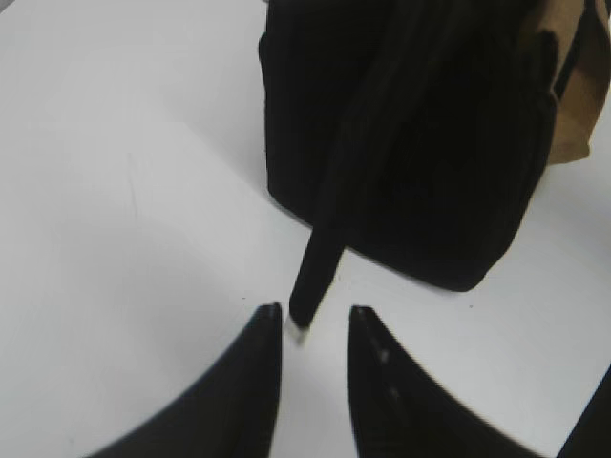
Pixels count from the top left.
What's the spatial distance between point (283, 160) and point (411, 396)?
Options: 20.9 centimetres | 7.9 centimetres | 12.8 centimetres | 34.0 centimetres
20.9 centimetres

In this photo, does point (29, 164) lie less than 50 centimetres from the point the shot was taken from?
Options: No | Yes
Yes

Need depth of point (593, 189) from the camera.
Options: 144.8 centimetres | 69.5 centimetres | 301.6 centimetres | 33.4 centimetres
33.4 centimetres

